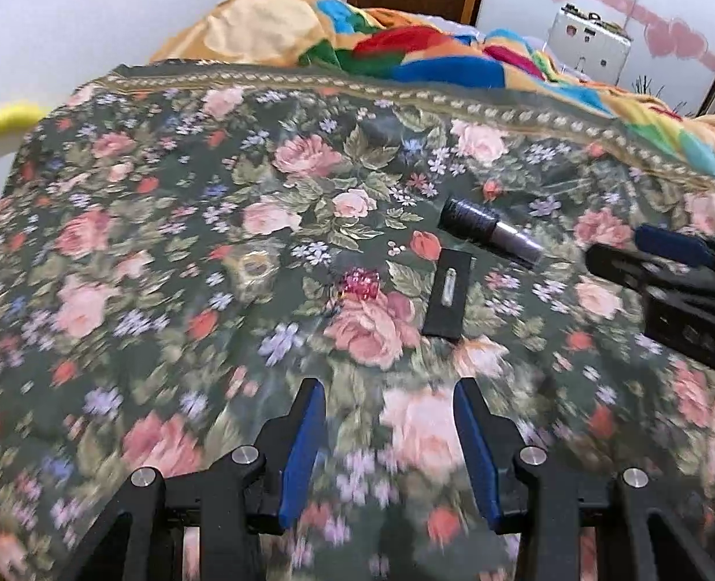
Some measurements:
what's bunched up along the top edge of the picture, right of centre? a multicoloured cloth
What distance separates pixel (342, 26) from the dark cylindrical tube at (488, 230)? Measure in cm. Round it. ~48 cm.
What's the depth of pixel (355, 113) in this frame? Measure in cm. Round it. ~30 cm.
What's nearer the camera in this picture, the flat black packet at (448, 302) or the colourful crumpled blanket at (447, 53)? The flat black packet.
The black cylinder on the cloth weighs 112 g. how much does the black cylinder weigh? 112 g
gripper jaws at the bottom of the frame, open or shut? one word open
How far away does the small pink wrapper at (359, 283) sit from the point where this was shot? Measure in cm. Round it. ~23 cm.
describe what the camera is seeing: A gripper over a dark green floral cloth with a black cylinder, a flat black item and a small shiny red item on it, and a multicoloured cloth behind.
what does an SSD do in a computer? It stores files and programs, even when the power is off.
